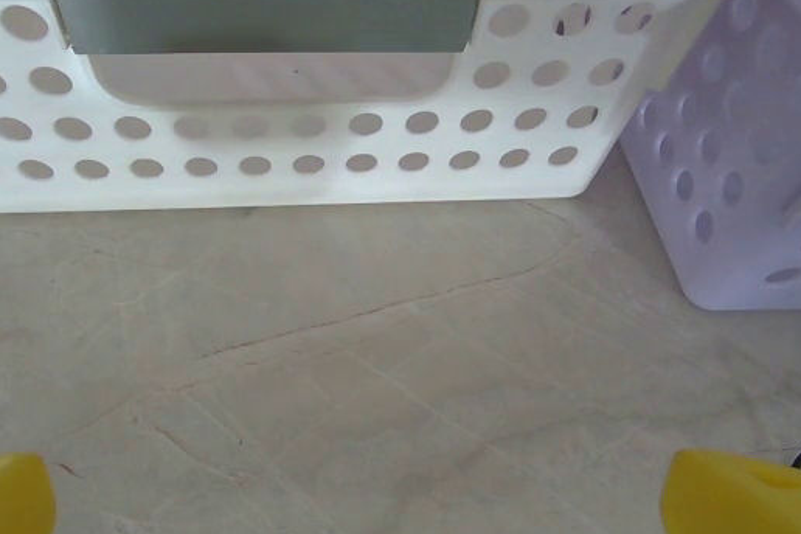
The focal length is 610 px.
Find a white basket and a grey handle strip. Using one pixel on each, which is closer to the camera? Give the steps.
White basket: at (329, 160), depth: about 16.8 cm
Grey handle strip: at (264, 8), depth: about 11.5 cm
Compare the depths: 11.5 < 16.8
Closer to the camera: grey handle strip
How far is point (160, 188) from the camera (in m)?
0.175
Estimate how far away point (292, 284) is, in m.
0.172
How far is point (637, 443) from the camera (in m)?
0.150
